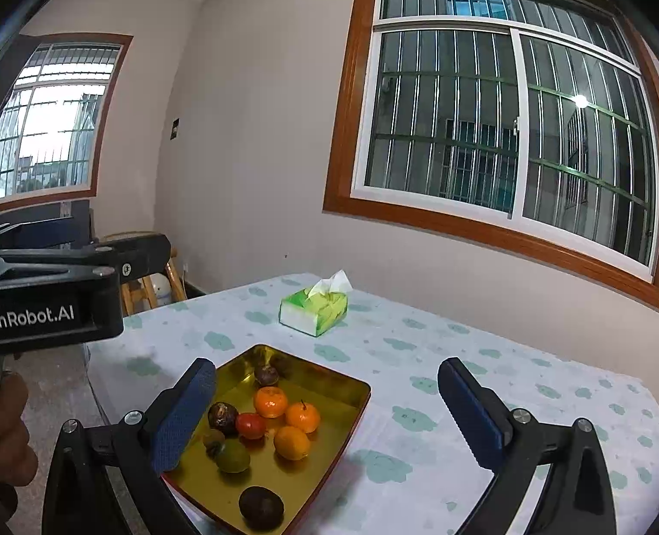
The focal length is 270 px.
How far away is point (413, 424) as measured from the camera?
0.968 ft

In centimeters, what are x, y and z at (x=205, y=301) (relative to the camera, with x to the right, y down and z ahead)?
(-29.5, 7.7, 57.7)

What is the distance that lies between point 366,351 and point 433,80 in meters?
1.208

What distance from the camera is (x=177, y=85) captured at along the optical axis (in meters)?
1.949

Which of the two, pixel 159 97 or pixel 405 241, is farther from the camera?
pixel 159 97

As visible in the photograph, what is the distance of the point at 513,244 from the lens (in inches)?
27.79

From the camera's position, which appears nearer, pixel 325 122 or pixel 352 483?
pixel 352 483

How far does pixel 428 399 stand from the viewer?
0.347 meters

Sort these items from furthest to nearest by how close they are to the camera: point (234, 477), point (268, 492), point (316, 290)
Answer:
point (316, 290)
point (234, 477)
point (268, 492)

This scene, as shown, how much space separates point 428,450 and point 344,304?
36.9 cm

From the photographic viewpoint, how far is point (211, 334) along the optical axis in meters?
0.445

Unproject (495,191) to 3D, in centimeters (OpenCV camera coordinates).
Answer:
(65.5, -31.0, 87.4)

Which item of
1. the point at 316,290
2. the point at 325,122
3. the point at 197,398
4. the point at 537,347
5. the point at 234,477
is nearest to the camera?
the point at 197,398

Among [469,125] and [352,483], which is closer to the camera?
[352,483]

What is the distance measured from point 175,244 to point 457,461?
7.808ft

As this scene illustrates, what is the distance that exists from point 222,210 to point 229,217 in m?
0.095

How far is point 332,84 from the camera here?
101.2 centimetres

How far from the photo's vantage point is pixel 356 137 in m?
1.058

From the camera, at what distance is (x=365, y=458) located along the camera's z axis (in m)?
0.237

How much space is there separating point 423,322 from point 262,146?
1.185 m

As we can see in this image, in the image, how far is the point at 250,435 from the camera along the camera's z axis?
234 mm

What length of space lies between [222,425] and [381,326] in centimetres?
41.8

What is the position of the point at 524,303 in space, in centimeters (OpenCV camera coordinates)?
(64.3, 10.7, 69.8)
